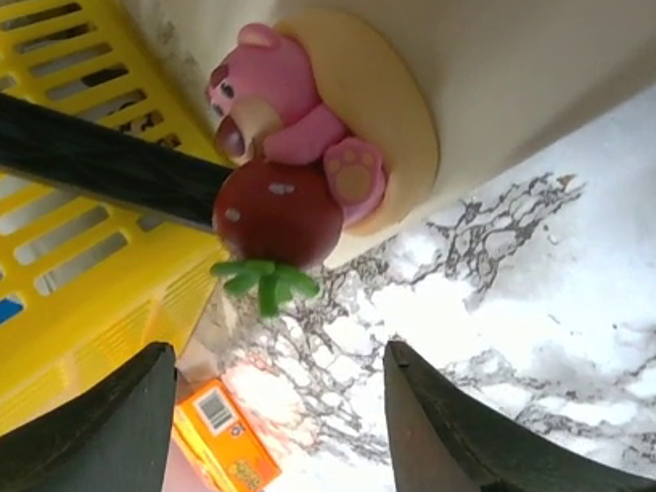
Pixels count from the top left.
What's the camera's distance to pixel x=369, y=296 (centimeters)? I'd say 28 cm.
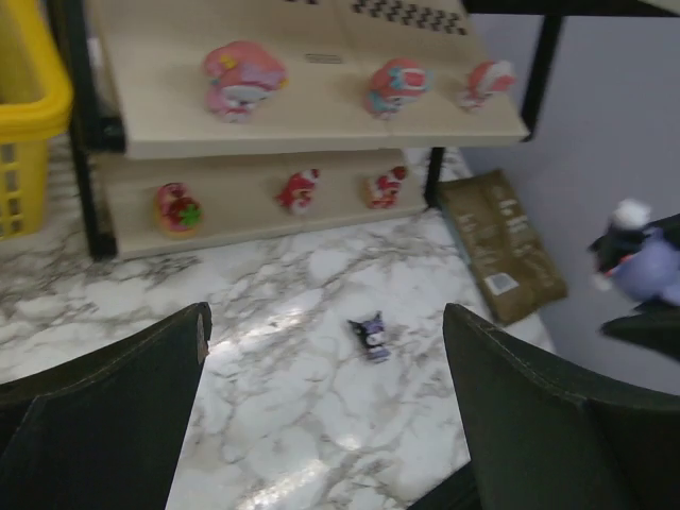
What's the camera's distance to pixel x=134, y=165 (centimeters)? I'd say 48 cm.
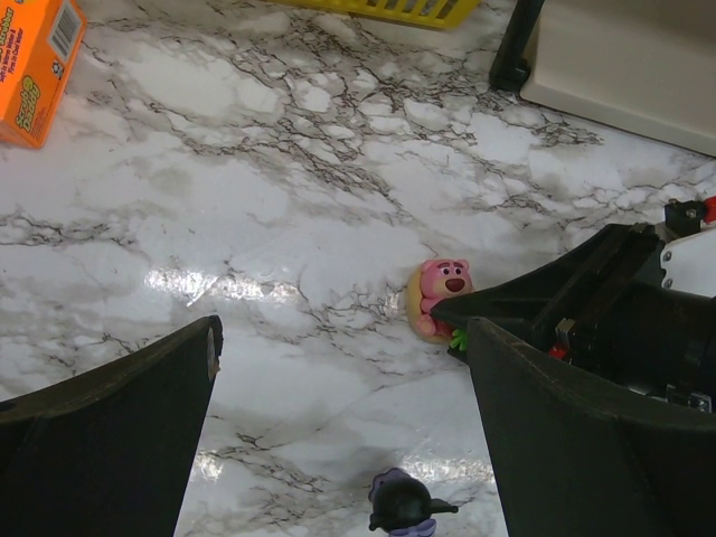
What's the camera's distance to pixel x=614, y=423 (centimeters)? I'd say 6 cm.
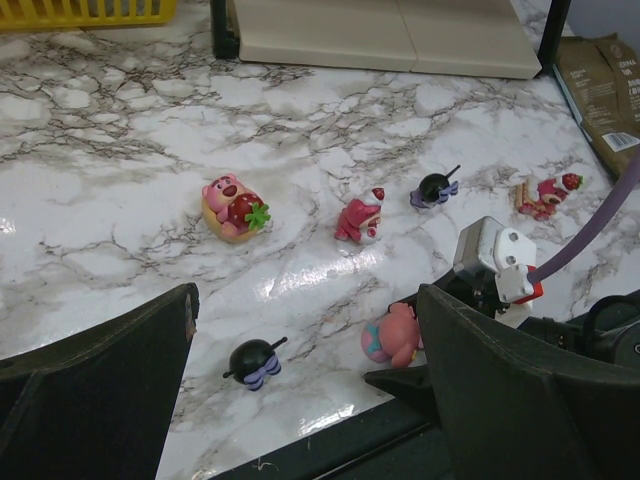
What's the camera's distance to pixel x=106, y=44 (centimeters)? I'd say 40 cm.
